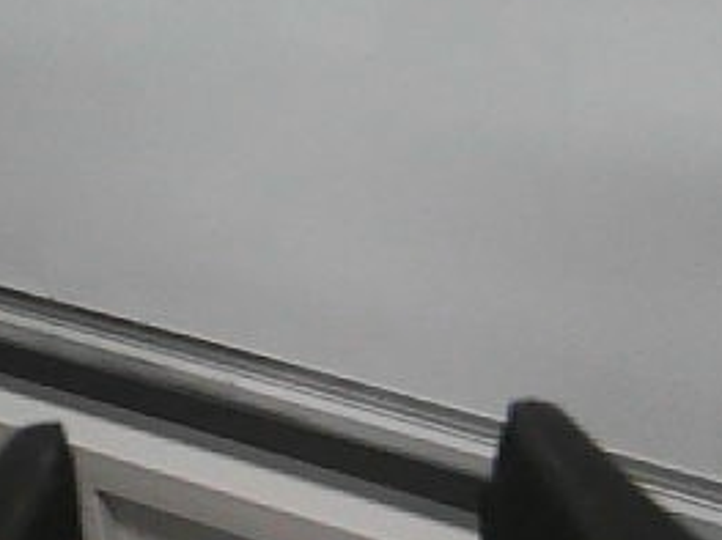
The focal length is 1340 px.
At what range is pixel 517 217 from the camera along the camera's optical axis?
0.320m

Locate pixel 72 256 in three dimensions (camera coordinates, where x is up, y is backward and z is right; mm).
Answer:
(4, -391, -84)

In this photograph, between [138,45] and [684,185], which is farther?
[138,45]

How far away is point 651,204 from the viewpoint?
0.304 metres

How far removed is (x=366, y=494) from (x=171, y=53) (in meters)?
0.151

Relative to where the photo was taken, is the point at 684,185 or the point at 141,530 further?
the point at 141,530

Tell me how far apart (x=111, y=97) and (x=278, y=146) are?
4.9cm

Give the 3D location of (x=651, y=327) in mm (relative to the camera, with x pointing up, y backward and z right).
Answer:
(-13, -324, 68)

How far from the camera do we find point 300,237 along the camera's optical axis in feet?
1.151

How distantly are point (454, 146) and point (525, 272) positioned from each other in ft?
0.121

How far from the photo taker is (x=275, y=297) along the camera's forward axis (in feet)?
1.205

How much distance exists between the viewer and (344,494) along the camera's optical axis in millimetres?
412

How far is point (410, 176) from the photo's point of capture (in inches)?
12.80

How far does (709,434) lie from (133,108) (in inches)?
6.52

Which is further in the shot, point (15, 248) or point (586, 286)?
point (15, 248)

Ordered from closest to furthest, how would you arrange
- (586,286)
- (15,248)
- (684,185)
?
(684,185) < (586,286) < (15,248)

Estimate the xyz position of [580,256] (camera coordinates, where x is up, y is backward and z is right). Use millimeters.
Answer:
(3, -319, 51)

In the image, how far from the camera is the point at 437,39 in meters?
0.300

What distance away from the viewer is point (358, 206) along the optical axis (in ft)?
1.106

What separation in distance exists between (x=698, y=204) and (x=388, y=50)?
0.077m

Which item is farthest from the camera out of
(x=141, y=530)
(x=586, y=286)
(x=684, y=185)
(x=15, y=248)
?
(x=141, y=530)

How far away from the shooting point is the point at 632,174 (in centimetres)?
30.1

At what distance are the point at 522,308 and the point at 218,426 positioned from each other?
0.119 meters
